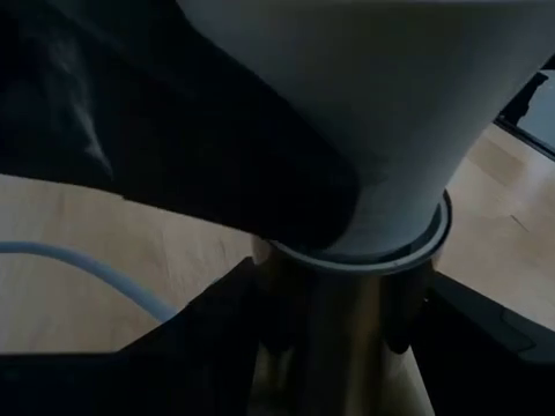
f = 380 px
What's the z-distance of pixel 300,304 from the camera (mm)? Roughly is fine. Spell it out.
Seventy millimetres
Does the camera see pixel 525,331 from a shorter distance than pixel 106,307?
Yes
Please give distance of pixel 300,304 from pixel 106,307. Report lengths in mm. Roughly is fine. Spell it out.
One hundred millimetres
